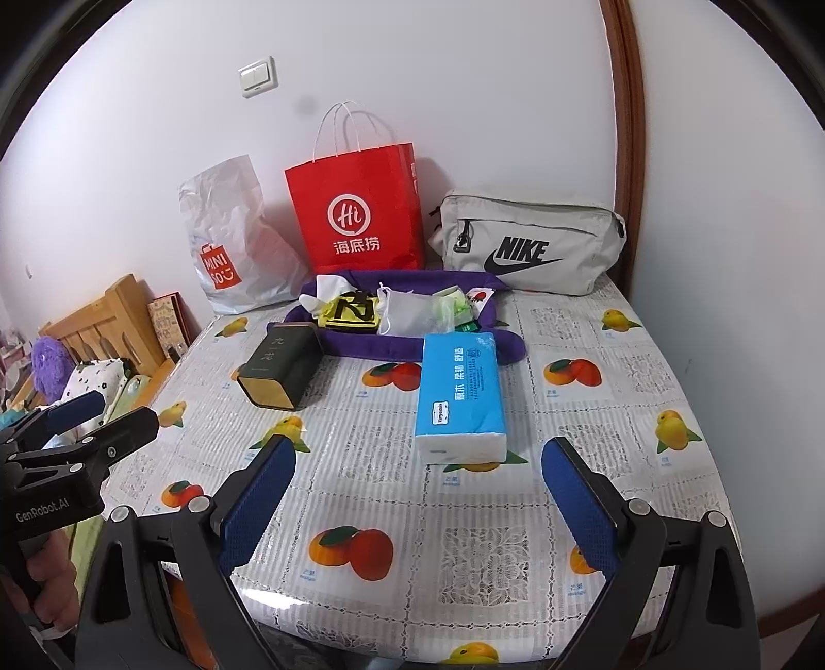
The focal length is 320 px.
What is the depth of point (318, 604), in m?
0.207
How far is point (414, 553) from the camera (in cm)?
24.5
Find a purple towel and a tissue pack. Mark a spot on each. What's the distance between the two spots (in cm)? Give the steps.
Purple towel: pixel (356, 345), depth ≈ 45.7 cm
Tissue pack: pixel (459, 422), depth ≈ 29.1 cm
Difference across the image ≈ 14.9 cm
Depth difference = 45.7 - 29.1 = 16.6 cm
Distance = √(difference across the image² + depth difference²) = √(14.9² + 16.6²) = 22.3 cm
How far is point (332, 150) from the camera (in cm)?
57.1
